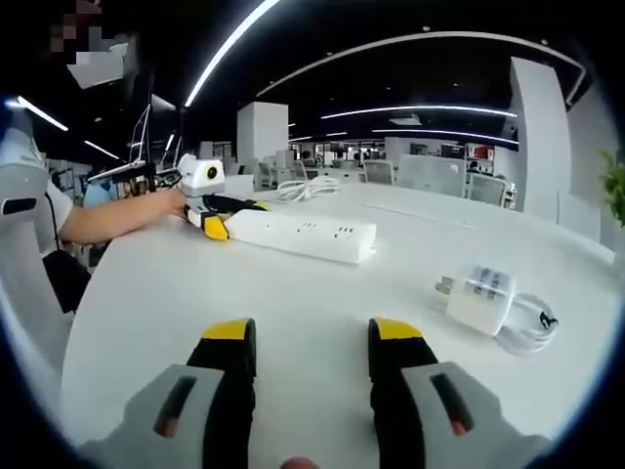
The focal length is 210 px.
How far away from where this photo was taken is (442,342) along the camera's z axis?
102mm

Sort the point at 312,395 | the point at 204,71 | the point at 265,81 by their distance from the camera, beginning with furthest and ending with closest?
the point at 265,81
the point at 204,71
the point at 312,395

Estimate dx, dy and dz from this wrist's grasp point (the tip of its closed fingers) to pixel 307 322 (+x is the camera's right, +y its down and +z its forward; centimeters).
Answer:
(-1.5, 0.8, 0.9)

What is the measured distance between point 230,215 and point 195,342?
0.801 ft

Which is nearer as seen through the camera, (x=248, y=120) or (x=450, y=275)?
(x=450, y=275)

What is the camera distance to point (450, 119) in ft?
12.31

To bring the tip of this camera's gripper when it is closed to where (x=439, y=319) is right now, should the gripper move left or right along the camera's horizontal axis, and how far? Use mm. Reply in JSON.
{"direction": "right", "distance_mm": 85}

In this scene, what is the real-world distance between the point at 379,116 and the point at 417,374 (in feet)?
19.10

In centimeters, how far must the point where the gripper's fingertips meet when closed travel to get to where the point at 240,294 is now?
8.5

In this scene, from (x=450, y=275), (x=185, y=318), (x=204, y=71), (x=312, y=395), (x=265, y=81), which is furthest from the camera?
(x=265, y=81)

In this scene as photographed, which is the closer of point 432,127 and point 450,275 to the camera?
point 450,275

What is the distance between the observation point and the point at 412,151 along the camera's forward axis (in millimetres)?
4498

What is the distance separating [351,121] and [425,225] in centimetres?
553.7

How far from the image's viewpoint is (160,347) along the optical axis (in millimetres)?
98

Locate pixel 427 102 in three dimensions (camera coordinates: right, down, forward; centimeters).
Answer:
(263.2, -299.7, 344.9)

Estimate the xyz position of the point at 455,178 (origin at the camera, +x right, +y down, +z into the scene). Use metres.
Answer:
(0.855, -0.328, 0.978)

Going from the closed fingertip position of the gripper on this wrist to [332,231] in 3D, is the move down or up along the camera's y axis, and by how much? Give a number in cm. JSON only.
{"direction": "up", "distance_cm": 5.8}

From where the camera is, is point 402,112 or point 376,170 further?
point 402,112

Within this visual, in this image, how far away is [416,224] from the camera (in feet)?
1.16

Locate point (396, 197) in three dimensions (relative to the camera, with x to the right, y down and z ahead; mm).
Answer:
(283, -118, 638)

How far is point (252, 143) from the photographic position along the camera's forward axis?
4087 millimetres

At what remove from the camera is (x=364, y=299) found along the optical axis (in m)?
0.16

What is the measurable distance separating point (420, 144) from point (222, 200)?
17.836 ft

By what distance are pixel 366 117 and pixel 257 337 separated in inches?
228.73

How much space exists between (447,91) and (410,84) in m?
0.82

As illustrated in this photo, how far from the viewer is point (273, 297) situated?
166 mm

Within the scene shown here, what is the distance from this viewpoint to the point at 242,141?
13.932ft
